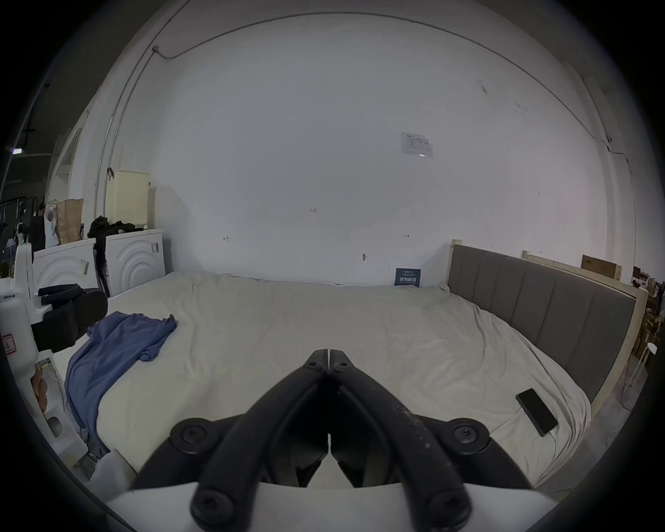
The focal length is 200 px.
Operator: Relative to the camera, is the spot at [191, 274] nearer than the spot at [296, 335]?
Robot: No.
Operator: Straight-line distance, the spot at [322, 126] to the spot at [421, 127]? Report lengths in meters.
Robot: 0.679 m
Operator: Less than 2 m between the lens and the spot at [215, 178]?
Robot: Yes.
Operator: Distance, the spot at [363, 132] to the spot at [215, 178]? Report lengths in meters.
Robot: Roughly 1.090 m in a straight line.
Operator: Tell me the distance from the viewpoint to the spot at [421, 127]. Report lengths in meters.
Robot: The depth is 1.039 m.
